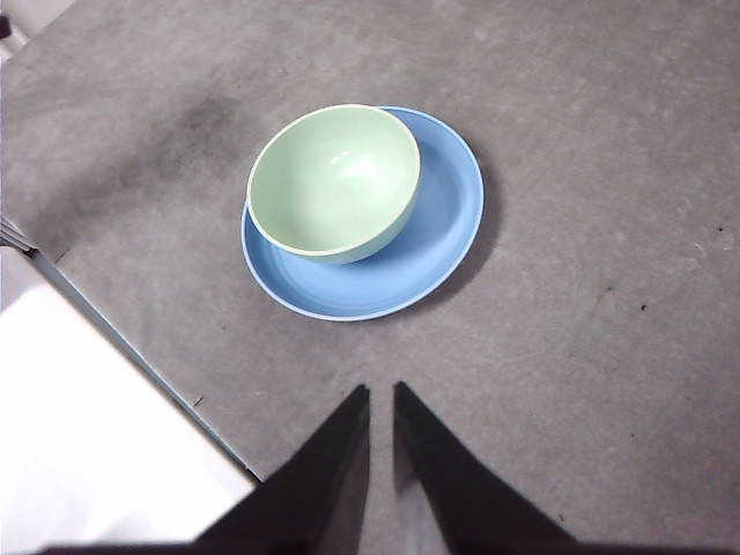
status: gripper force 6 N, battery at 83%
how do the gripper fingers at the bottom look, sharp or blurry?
blurry, out of focus
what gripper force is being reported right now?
the gripper force is 6 N.
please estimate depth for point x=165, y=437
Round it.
39 centimetres
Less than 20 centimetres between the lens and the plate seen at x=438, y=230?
nope
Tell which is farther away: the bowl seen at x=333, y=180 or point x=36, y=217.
point x=36, y=217
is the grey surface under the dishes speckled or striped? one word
speckled
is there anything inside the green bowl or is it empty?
it's empty
